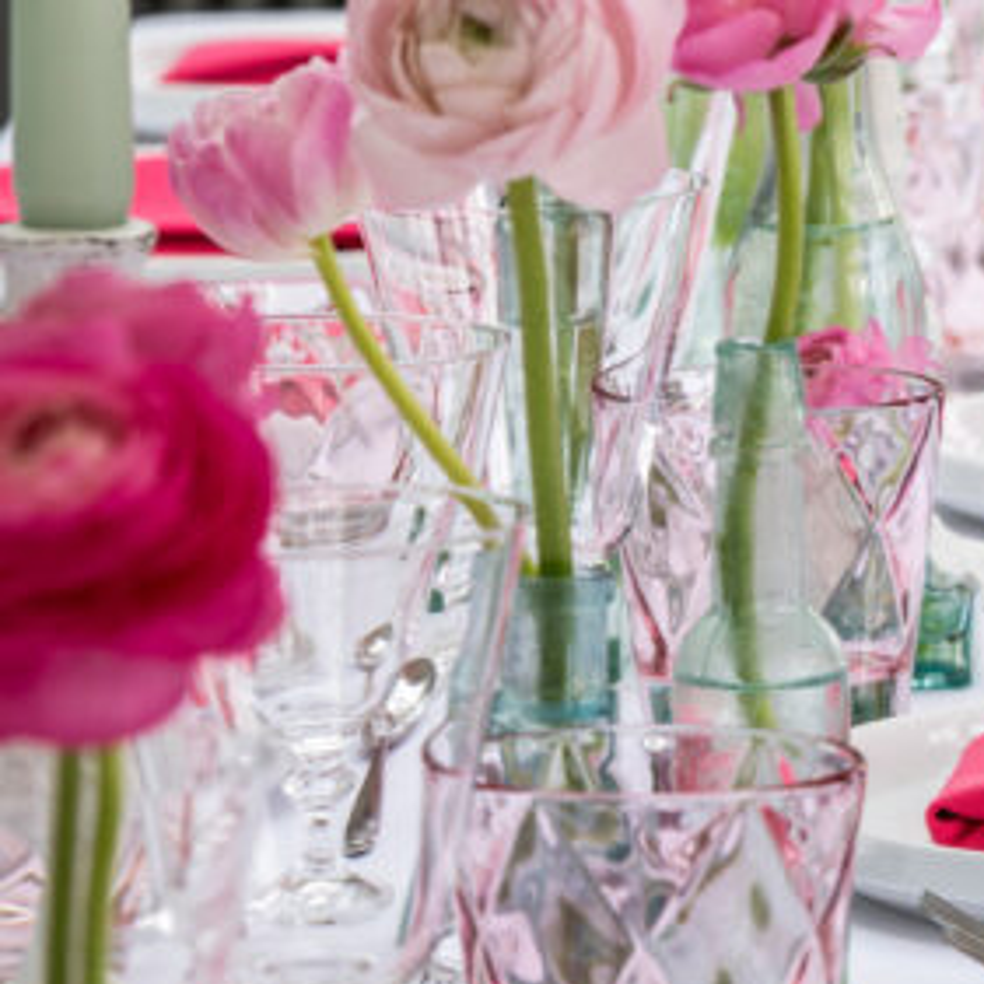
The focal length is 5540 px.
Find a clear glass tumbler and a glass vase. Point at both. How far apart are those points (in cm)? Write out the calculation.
Clear glass tumbler: pixel (653, 954), depth ≈ 114.8 cm
Glass vase: pixel (761, 565), depth ≈ 127.5 cm
Difference across the image ≈ 8.6 cm
Depth difference = 127.5 − 114.8 = 12.7 cm
Distance = √(difference across the image² + depth difference²) = √(8.6² + 12.7²) = 15.3 cm
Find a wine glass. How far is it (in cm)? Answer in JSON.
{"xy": [316, 947], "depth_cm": 111.3}
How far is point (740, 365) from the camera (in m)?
1.295
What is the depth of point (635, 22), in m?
1.138
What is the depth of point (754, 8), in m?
1.244
